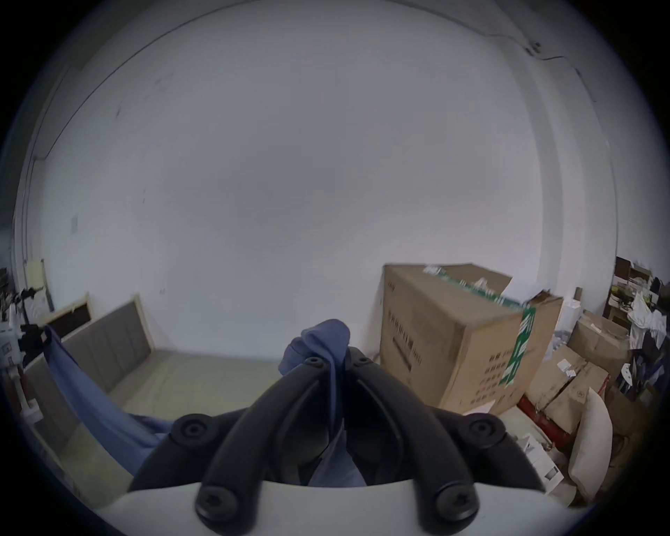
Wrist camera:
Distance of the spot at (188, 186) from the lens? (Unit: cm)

78 centimeters

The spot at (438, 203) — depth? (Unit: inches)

35 inches

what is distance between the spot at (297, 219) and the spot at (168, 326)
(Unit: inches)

42 inches

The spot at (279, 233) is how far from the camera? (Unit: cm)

88 centimeters

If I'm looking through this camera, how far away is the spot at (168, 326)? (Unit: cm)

92 centimeters

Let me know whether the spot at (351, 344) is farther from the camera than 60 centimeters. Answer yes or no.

Yes

